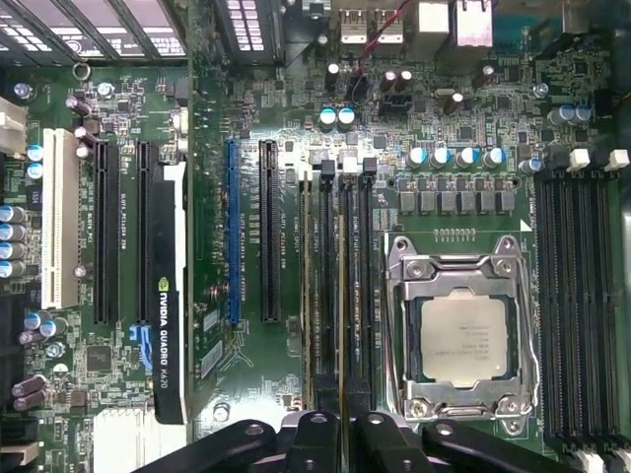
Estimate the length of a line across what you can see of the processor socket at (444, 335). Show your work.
Actual size ≈ 7.5 cm
Edges: (385, 335), (532, 335)
Size in pixels = 532 - 385 = 147 px
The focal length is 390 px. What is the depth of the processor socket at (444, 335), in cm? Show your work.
Depth = focal length × actual size / size in pixels = 390 × 7.5 / 147 = 19.9 cm
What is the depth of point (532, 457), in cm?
9.5
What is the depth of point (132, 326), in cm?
18.2
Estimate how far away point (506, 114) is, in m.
0.206
